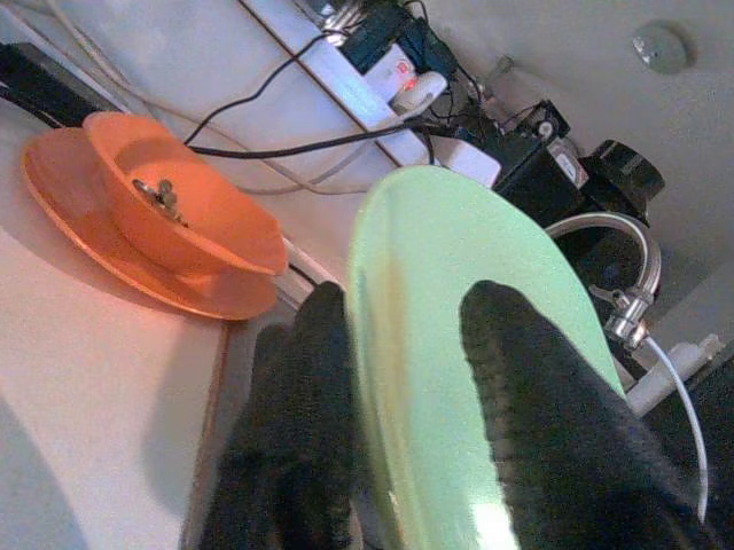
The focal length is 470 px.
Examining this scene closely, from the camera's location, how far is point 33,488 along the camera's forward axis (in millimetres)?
175

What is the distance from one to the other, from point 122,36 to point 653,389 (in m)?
0.664

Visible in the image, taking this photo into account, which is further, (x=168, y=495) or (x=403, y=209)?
(x=168, y=495)

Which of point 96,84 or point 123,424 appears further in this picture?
point 96,84

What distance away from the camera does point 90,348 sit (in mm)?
248

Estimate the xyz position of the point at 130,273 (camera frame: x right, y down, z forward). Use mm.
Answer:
(-160, -2, 305)

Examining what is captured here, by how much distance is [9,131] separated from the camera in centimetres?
33.2

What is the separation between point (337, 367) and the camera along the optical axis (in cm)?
7.4

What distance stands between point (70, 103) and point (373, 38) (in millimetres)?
328

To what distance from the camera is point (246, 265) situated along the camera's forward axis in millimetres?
337

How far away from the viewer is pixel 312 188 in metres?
0.510

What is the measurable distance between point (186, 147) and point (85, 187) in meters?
0.131

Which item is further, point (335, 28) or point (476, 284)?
point (335, 28)

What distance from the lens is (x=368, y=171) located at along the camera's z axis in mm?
554

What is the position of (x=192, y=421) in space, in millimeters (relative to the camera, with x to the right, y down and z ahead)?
(-105, 85, 271)

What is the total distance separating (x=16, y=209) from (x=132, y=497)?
0.624 feet

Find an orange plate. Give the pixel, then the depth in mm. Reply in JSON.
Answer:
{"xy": [80, 219], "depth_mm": 304}

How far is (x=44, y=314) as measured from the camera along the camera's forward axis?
9.41 inches
